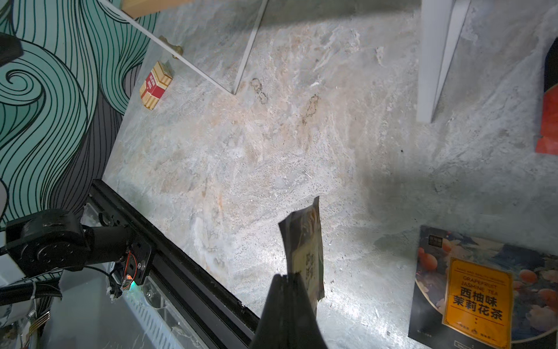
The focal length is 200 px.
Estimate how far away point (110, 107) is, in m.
0.558
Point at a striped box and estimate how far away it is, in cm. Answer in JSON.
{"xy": [155, 84], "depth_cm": 44.2}
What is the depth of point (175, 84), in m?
0.437
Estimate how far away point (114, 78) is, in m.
0.552
